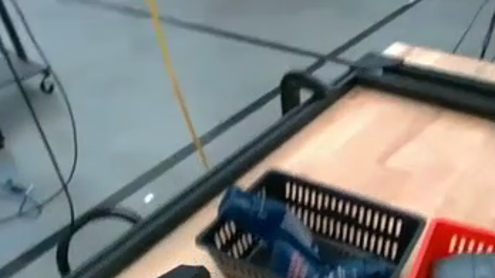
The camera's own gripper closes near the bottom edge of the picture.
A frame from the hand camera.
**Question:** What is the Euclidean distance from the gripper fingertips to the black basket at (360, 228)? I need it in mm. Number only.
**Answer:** 303

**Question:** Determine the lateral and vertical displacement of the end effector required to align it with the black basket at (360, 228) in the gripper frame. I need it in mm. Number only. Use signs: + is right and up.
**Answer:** [32, -115]

